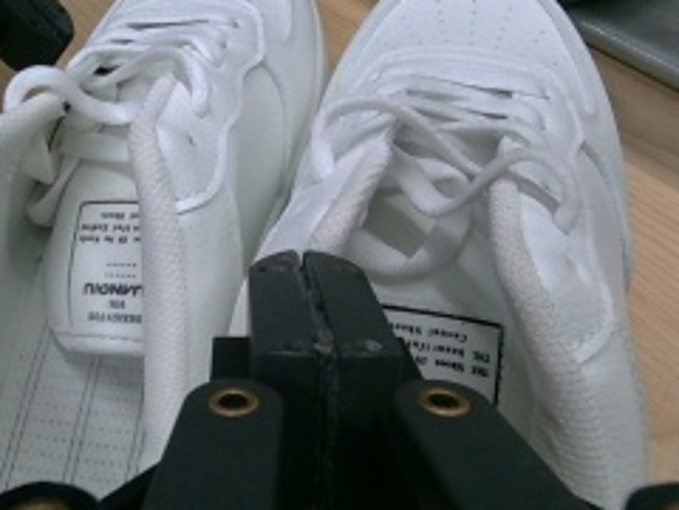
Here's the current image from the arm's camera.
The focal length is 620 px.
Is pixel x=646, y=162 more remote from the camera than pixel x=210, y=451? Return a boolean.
true

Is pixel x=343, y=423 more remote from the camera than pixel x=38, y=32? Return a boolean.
false

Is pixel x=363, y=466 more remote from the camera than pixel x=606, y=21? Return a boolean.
false

